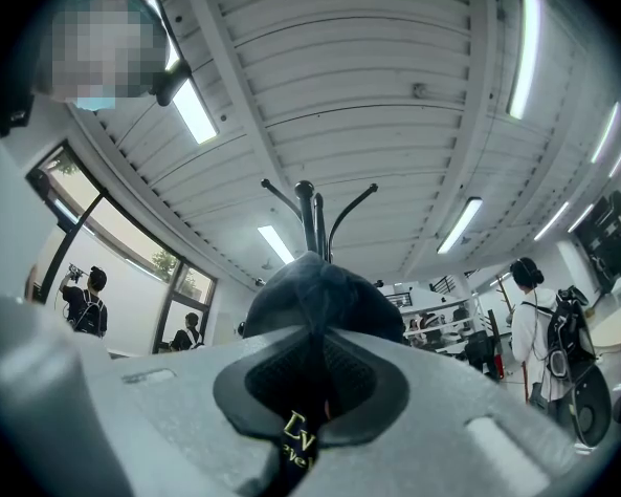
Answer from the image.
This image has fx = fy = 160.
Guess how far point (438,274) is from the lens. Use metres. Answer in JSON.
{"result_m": 2.97}

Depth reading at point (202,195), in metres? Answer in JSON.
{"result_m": 1.76}

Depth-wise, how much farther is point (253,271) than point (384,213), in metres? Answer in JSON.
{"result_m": 1.55}

